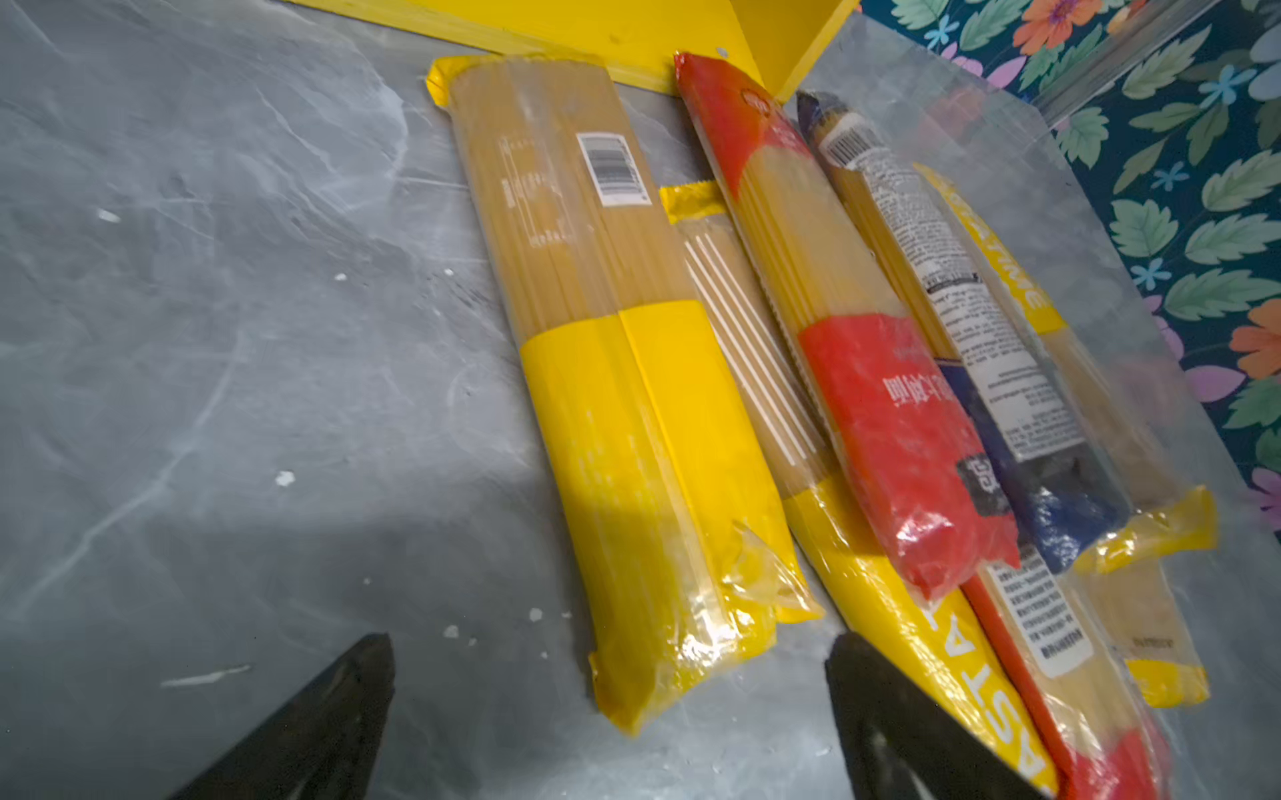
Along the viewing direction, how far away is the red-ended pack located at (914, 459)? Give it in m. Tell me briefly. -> The range from the camera to the red-ended pack located at (914, 459) is 0.161 m.
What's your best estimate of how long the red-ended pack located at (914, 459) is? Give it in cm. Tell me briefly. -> Taking its longest dimension, the red-ended pack located at (914, 459) measures about 26.9 cm.
